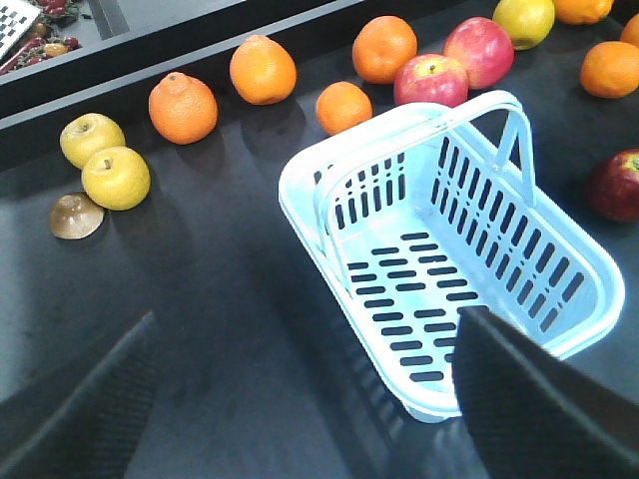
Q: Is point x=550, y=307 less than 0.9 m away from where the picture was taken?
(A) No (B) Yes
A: (B)
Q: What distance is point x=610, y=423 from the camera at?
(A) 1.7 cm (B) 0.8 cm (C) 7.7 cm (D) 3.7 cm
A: (C)
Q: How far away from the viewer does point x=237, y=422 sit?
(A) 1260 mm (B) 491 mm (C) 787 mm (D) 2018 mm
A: (B)
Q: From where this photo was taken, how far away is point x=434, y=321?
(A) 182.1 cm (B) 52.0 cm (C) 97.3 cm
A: (B)
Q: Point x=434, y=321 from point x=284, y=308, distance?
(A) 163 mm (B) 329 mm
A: (A)
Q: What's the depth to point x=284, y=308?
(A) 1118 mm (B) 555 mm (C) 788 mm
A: (B)
